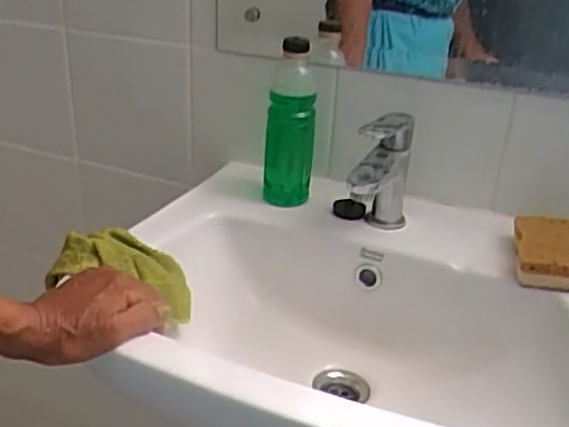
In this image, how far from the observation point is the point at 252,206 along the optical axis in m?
0.798

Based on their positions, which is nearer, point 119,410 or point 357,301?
point 357,301

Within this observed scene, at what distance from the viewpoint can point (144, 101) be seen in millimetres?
1050

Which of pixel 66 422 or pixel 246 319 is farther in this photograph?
pixel 66 422

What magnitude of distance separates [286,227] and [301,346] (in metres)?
0.140

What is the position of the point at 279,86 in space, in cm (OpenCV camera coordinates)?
(-0.6, -14.6, 76.1)

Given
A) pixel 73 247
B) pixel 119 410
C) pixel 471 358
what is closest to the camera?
pixel 73 247

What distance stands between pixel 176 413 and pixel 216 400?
0.062 m

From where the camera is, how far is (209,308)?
30.07 inches

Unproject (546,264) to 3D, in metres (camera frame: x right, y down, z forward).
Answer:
(0.248, 0.049, 0.643)

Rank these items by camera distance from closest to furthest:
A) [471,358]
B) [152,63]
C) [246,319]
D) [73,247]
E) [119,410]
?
[73,247]
[471,358]
[246,319]
[152,63]
[119,410]

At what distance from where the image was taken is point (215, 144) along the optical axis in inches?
44.55

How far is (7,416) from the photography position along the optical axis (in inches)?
58.85

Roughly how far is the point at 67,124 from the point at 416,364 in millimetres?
767

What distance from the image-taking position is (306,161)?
2.595 feet

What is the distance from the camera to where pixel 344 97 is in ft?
2.626

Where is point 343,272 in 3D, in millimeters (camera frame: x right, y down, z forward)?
(67, 66, 756)

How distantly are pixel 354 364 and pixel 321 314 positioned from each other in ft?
0.218

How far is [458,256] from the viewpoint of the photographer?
0.743 metres

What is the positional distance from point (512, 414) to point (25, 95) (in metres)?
0.921

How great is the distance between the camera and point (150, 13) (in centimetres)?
82.0

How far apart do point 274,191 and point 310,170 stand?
0.050 metres

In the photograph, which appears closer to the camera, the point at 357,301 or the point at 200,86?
the point at 357,301
